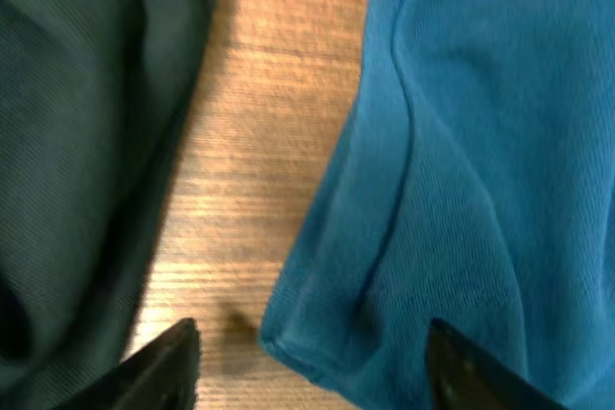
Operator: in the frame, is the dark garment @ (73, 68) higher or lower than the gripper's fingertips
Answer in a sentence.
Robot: In the frame, the dark garment @ (73, 68) appears higher than the gripper's fingertips.
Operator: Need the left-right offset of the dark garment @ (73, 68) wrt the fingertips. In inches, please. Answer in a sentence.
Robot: Relative to the jaws, the side-to-side position of the dark garment @ (73, 68) is 2.1 inches left.
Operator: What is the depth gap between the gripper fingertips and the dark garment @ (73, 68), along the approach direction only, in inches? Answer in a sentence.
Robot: In the pointing direction, the distance still to close between the jaws and the dark garment @ (73, 68) is 0.7 inches.
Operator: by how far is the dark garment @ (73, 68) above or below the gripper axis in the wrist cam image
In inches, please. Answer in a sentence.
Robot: In tool coordinates, the vertical delta from the gripper's pointing axis to the dark garment @ (73, 68) is 2.5 inches up.
